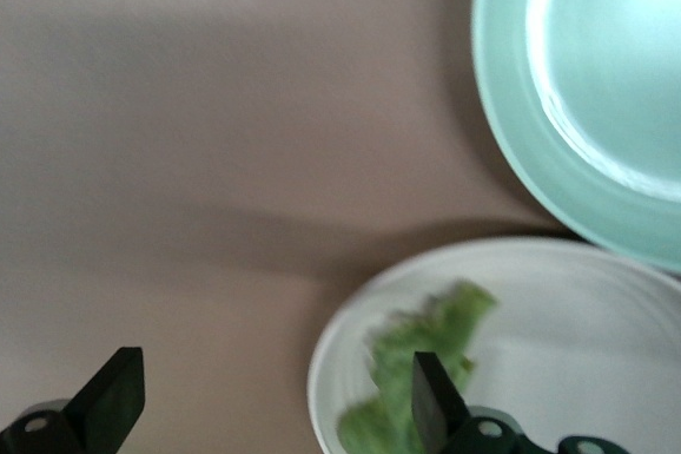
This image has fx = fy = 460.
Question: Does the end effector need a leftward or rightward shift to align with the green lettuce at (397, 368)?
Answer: Right

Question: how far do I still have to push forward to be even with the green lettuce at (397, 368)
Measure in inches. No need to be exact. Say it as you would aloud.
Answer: Two inches

